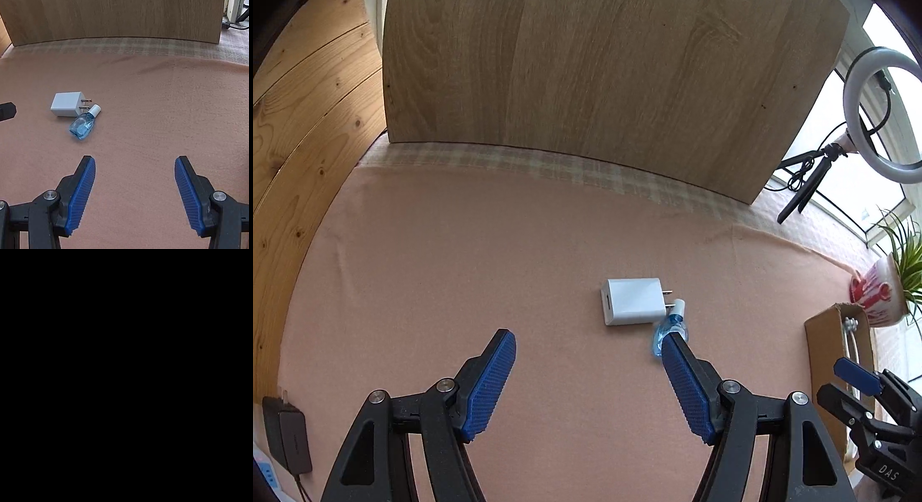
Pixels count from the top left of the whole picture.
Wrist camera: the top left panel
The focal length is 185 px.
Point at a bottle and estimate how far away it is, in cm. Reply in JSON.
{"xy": [83, 125], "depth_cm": 25.4}
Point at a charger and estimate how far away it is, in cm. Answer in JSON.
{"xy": [68, 104], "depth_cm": 26.4}
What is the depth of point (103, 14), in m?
0.335
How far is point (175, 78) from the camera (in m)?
0.287
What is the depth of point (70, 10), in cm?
33.8
